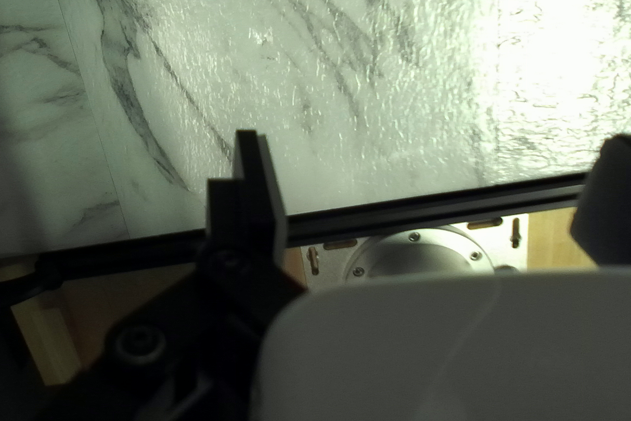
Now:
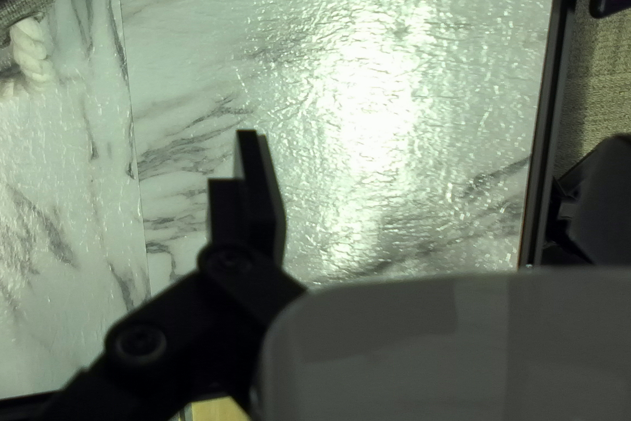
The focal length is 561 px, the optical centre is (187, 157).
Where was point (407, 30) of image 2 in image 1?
out of view
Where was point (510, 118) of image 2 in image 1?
out of view
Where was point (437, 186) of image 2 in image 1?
out of view
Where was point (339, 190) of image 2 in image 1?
out of view
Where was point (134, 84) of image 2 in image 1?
out of view
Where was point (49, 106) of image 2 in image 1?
out of view
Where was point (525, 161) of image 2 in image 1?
out of view
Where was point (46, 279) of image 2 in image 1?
[390, 82]
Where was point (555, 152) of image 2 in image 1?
out of view
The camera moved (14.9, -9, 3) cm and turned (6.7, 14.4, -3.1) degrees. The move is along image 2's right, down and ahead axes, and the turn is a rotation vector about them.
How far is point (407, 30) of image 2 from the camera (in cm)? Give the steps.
Same point in image 1: out of view, so can't triangulate
Depth by eye ~ 39.8 cm
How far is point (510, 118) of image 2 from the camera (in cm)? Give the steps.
Same point in image 1: out of view, so can't triangulate
Depth by eye ~ 43.1 cm
